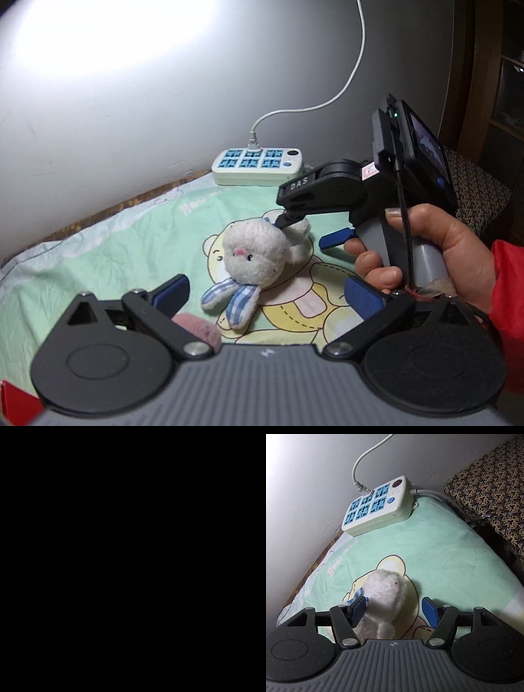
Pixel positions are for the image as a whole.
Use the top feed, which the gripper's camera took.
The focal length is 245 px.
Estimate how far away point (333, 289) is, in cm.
27.7
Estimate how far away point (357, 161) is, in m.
0.77
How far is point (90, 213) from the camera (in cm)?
42.3
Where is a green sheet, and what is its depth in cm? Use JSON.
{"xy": [108, 259], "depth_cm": 32.2}
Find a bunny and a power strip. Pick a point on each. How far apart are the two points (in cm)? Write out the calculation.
Bunny: at (258, 252), depth ≈ 24.8 cm
Power strip: at (258, 163), depth ≈ 44.5 cm
Difference across the image ≈ 13.6 cm
Depth difference = 44.5 - 24.8 = 19.7 cm
Distance = √(difference across the image² + depth difference²) = √(13.6² + 19.7²) = 23.9 cm
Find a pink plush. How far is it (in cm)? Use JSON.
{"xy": [197, 327], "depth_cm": 18.8}
